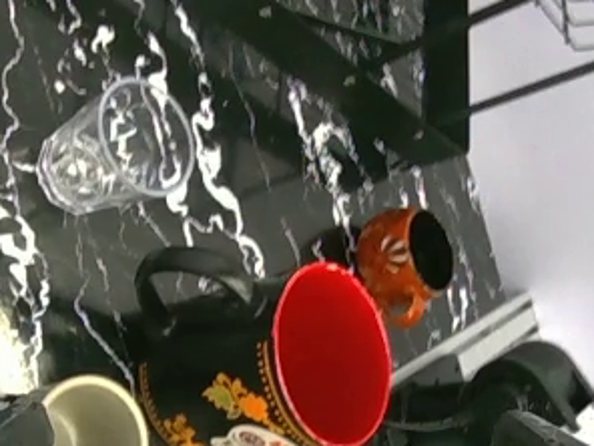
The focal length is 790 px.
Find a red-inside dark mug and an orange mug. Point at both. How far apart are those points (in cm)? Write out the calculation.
Red-inside dark mug: at (275, 374), depth ~ 39.5 cm
Orange mug: at (406, 250), depth ~ 61.1 cm
Gap across the image ~ 12.8 cm
Depth gap = 61.1 - 39.5 = 21.6 cm
Straight-line distance = sqrt(gap across the image**2 + depth gap**2) = sqrt(12.8**2 + 21.6**2) = 25.1 cm
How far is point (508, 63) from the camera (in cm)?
84.5
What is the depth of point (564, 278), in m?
0.87
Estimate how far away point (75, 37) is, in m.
0.47
